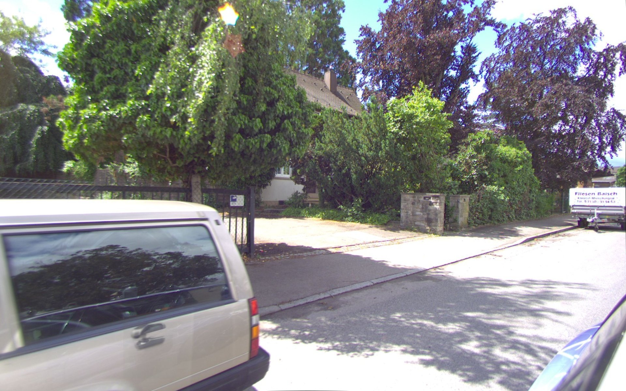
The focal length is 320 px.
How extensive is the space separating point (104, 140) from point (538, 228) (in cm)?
1451

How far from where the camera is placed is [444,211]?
507 inches

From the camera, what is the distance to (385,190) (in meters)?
12.7

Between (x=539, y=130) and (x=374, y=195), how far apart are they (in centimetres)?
1468

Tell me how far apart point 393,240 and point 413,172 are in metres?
5.79

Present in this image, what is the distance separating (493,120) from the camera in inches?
1084

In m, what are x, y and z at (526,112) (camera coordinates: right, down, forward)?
(15.30, -5.39, 22.80)

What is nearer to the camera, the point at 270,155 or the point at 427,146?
the point at 270,155

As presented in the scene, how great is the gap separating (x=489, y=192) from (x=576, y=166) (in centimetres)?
1151

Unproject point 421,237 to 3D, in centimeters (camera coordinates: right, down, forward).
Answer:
(353, 136, 1015)

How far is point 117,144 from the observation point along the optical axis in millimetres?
5453

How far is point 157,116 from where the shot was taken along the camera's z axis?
4.59 m

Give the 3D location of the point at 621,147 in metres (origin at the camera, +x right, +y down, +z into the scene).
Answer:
(18.14, -2.48, 18.77)

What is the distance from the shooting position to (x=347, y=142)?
39.3 feet

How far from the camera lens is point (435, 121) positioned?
12124 millimetres

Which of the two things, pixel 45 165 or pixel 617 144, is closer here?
pixel 617 144

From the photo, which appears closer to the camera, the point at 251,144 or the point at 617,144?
the point at 251,144

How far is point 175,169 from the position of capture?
240 inches

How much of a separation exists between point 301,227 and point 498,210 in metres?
8.69

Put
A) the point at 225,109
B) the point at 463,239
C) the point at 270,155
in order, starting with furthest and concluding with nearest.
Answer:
1. the point at 463,239
2. the point at 270,155
3. the point at 225,109

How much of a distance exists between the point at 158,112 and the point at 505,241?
9.88 meters

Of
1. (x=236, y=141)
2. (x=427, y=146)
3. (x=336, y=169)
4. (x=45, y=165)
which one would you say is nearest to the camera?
(x=236, y=141)

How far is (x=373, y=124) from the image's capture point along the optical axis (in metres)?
12.0
